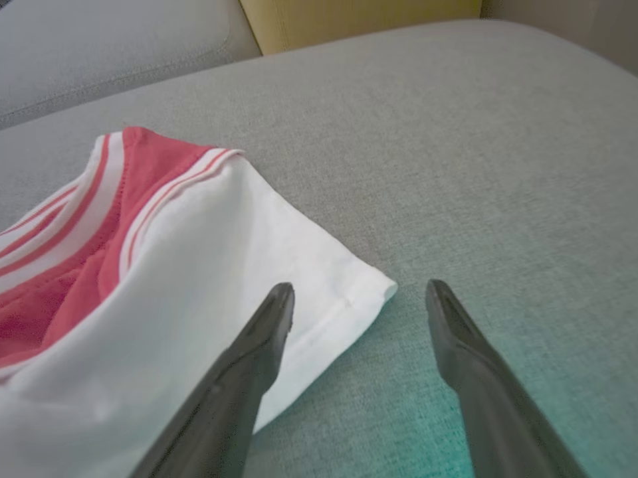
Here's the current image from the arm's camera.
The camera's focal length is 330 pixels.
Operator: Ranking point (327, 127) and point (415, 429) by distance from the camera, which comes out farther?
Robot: Point (327, 127)
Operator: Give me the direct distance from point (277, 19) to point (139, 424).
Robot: 0.463 m
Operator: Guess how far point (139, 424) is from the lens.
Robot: 0.102 m
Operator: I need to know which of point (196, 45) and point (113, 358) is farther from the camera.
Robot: Point (196, 45)
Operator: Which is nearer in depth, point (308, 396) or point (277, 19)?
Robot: Point (308, 396)
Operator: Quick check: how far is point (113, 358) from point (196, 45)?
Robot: 0.494 m
